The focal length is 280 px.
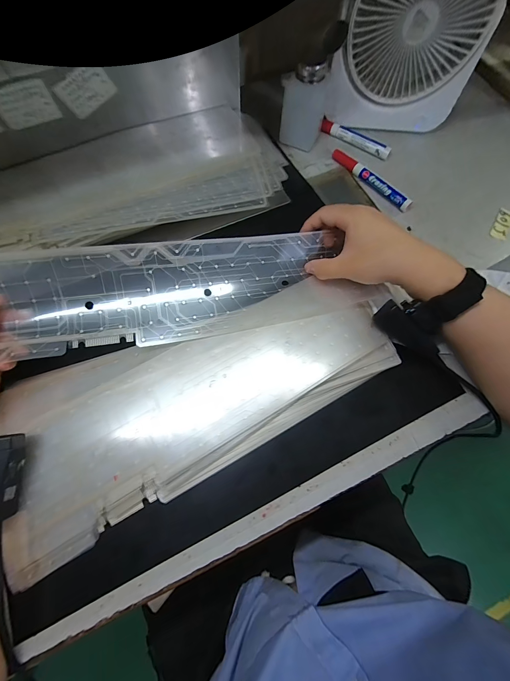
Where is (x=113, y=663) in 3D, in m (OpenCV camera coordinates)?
(-0.249, 0.567, 0.492)

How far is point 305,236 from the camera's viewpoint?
1.111ft

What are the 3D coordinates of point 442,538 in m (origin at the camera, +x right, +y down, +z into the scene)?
(0.762, 0.801, 1.139)

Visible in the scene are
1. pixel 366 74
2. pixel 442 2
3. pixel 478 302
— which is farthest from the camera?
pixel 366 74

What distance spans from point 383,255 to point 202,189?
9.06 inches

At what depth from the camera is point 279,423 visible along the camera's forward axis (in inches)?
11.38

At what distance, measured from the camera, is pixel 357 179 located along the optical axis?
42.0 centimetres

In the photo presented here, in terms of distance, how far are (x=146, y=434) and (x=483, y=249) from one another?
0.48m

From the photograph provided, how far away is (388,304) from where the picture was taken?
0.32 m

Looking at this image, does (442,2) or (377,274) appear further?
(442,2)

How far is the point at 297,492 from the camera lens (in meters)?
0.27

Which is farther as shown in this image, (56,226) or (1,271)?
(56,226)

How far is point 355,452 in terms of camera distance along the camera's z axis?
289mm

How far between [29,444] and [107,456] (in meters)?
0.07

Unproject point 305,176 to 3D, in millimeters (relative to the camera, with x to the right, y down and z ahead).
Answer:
(76, -247, 422)

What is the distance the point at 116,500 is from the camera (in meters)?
0.26

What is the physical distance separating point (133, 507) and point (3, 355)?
192mm

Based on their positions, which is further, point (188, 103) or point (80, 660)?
point (80, 660)

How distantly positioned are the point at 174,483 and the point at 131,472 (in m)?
0.04

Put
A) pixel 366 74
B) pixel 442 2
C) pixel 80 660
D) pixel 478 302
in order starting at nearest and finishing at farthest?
1. pixel 478 302
2. pixel 442 2
3. pixel 366 74
4. pixel 80 660

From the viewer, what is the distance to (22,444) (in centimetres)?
25.2

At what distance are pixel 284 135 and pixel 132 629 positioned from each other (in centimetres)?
91.0

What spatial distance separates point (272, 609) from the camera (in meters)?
0.35
